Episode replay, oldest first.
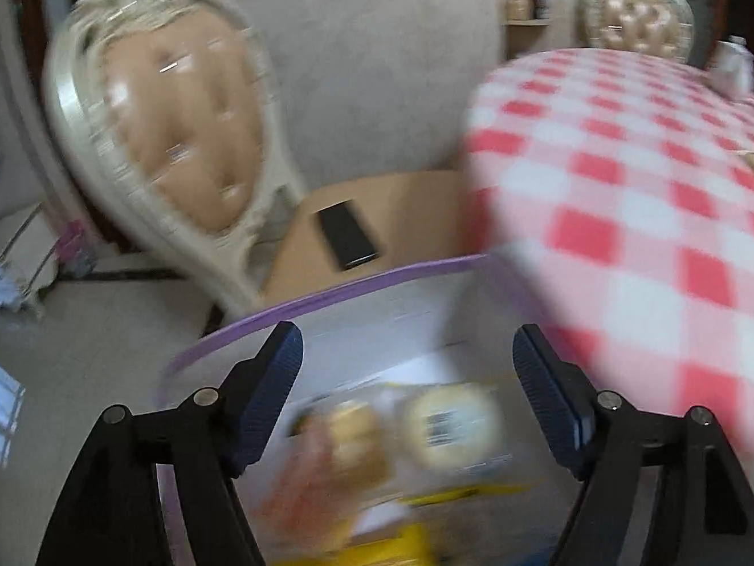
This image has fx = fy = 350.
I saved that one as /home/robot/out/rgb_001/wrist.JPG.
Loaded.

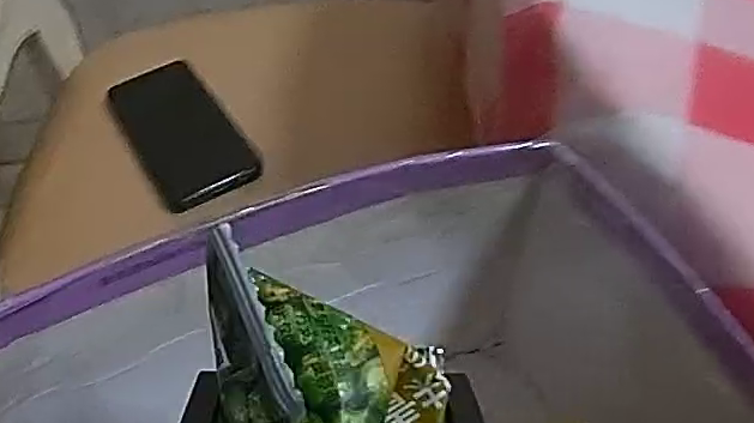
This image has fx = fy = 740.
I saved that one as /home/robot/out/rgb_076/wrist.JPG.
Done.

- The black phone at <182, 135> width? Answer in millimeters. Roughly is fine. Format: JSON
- {"estimate_mm": 83}
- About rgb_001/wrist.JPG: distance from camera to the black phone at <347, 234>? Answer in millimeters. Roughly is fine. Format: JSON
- {"estimate_mm": 605}
